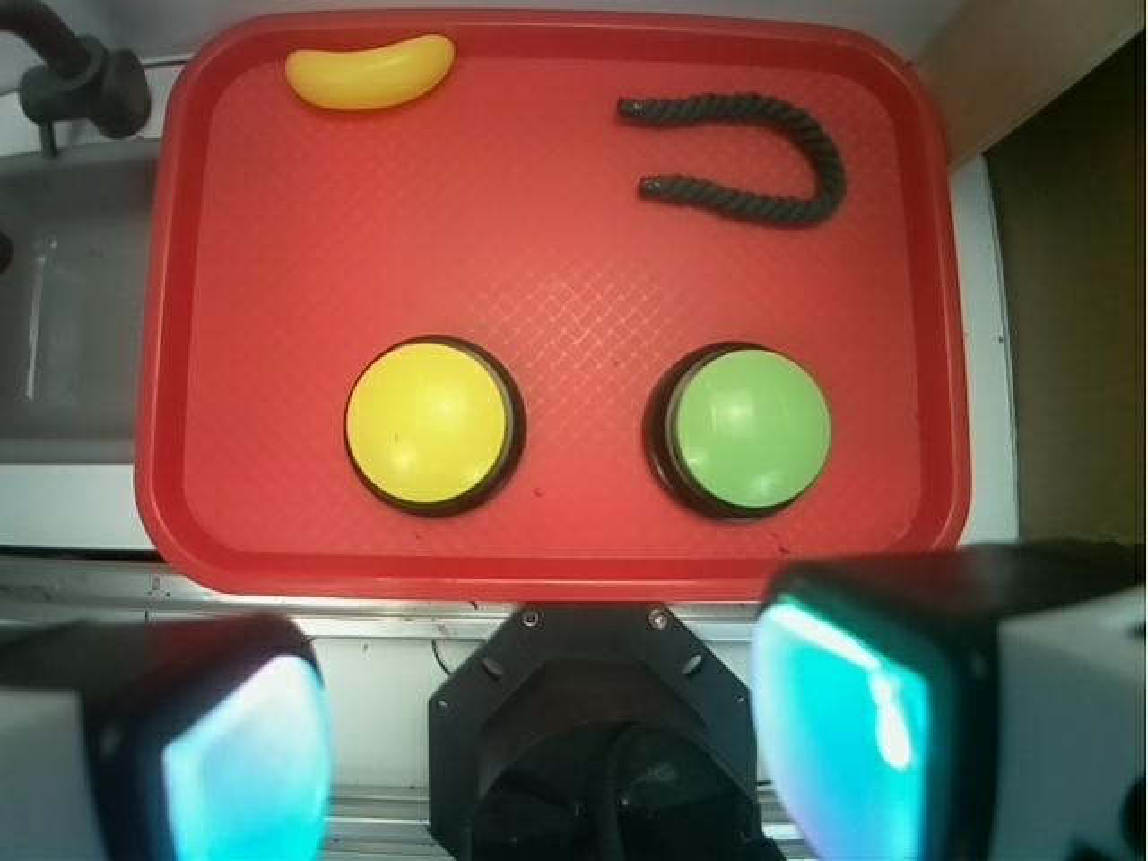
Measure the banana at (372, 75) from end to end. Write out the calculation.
Real size ≈ 8.6 cm
Opposite edges: (291, 86), (452, 65)
Size in pixels = √((452 − 291)² + (86 − 65)²) = 162 px
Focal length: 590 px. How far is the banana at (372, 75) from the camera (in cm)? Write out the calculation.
Depth = focal length × real size / size in pixels = 590 × 8.6 / 162 = 31.3 cm
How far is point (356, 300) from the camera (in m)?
0.296
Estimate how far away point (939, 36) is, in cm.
29.3
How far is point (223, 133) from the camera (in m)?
0.303
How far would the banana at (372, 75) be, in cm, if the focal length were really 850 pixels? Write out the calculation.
Depth = focal length × real size / size in pixels = 850 × 8.6 / 162 = 45.1 cm
